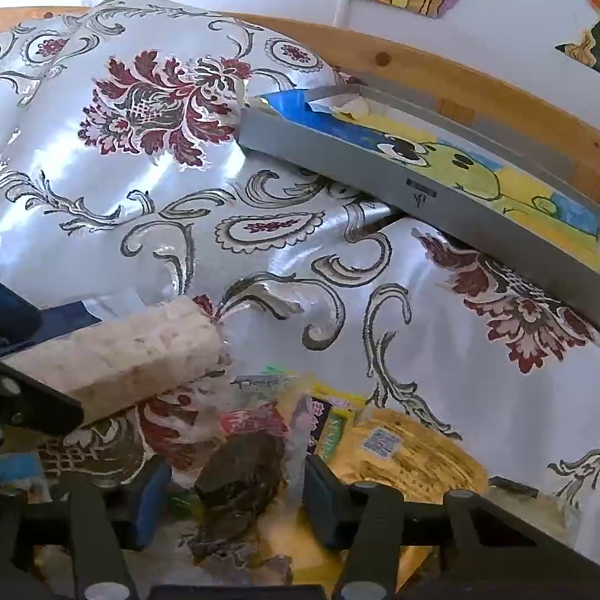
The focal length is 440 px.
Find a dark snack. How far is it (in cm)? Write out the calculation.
Location: (242, 475)
Endpoints: (199, 474), (261, 512)
Size in pixels = √((261 − 199)² + (512 − 474)²) = 73 px
Physical size ≈ 2.3 cm
Depth = focal length × physical size ÷ size in pixels = 440 × 2.3 ÷ 73 = 13.9 cm
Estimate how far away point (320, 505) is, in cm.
10.9
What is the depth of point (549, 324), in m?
0.223
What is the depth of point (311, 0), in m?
0.469
